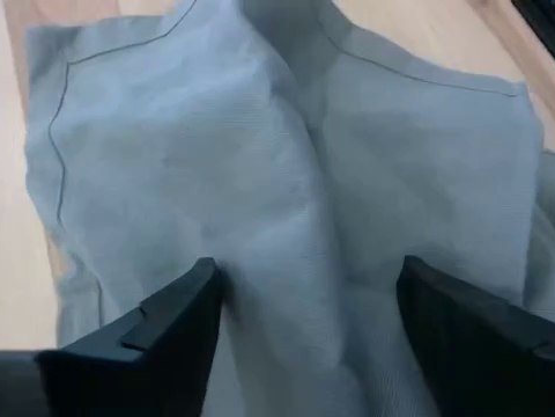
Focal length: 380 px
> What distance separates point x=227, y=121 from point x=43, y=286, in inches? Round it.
About 3 inches
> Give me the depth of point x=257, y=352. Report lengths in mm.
About 95 millimetres
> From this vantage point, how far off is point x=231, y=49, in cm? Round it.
About 11 centimetres
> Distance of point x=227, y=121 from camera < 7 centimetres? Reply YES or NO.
NO
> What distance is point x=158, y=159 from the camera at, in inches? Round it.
About 4 inches
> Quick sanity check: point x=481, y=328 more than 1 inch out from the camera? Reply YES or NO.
YES
